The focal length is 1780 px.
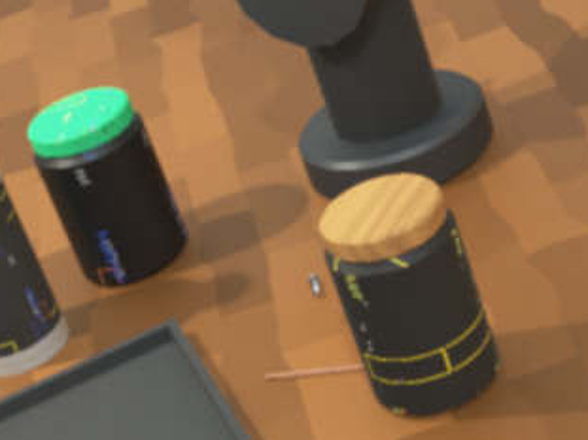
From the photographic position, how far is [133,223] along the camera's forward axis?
1.22m

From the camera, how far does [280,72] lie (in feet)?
4.84

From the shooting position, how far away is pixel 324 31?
1.17m

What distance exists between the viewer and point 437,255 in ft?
3.12

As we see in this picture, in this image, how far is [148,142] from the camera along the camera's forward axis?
4.006 ft

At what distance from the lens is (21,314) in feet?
3.83

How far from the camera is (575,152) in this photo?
1.20 metres

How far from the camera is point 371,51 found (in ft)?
3.92
